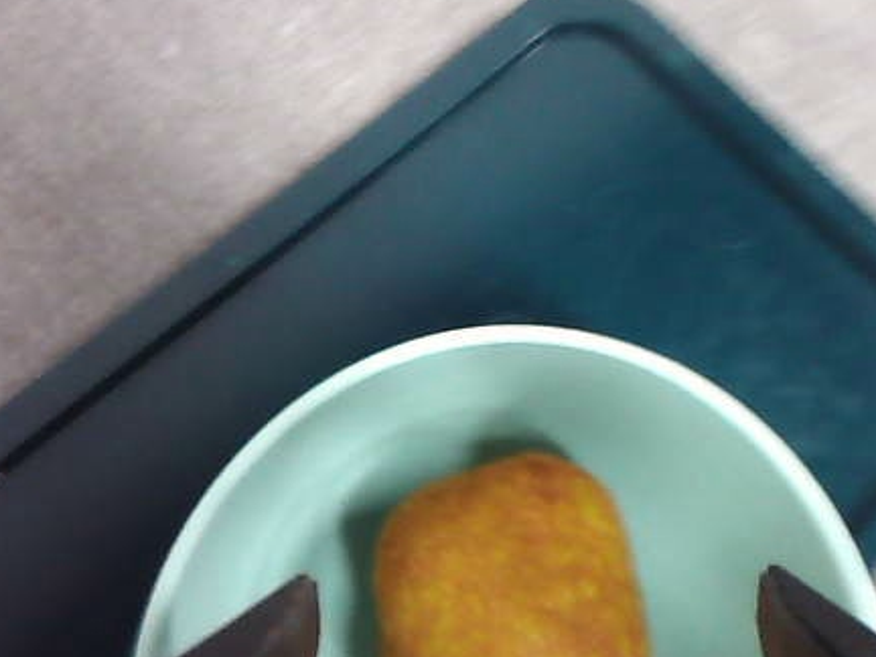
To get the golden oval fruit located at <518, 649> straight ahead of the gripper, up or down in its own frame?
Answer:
Down.
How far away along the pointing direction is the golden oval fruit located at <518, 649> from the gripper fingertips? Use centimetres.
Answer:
2.9 centimetres.
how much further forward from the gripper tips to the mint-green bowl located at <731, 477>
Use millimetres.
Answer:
54 millimetres.
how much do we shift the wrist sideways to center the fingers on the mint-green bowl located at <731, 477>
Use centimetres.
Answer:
3.5 centimetres right.
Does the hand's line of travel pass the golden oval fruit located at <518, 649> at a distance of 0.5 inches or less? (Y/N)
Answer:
N.
